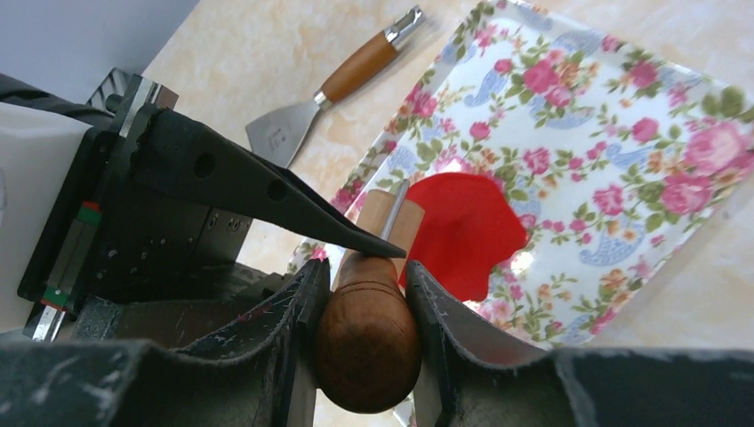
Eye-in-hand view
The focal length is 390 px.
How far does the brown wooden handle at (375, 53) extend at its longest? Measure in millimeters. Estimated 74 millimeters.
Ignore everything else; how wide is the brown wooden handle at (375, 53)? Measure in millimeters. Best guess: 25 millimeters.
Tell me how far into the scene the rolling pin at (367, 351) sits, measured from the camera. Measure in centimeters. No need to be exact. Depth: 9 centimeters.
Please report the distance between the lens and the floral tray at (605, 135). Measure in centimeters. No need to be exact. The depth is 26 centimeters.
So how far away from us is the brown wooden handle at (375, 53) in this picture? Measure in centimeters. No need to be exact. 33 centimeters from the camera.
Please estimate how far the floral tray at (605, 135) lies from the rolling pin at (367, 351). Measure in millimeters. Roughly 241 millimeters in a straight line.
